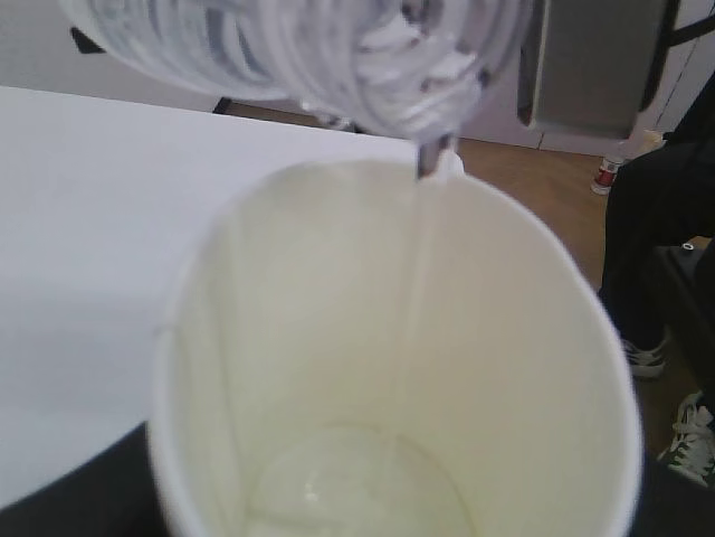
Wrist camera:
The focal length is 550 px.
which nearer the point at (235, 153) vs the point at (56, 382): point at (56, 382)
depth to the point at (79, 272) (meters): 0.317
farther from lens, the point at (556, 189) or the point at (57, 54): point at (556, 189)
